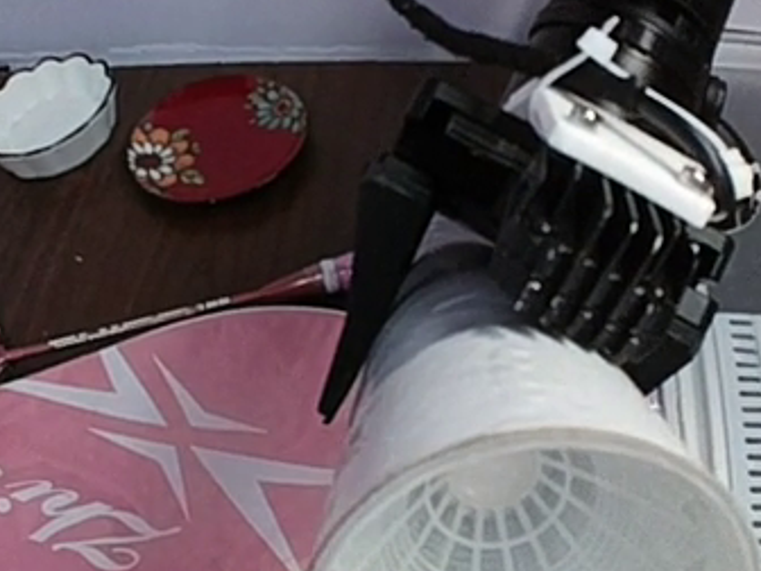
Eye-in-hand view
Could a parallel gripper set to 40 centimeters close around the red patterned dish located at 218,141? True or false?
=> true
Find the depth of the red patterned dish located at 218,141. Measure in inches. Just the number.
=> 25.6
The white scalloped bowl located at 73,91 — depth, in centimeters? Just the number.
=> 70.3
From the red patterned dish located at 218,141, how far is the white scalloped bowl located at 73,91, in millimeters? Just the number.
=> 166
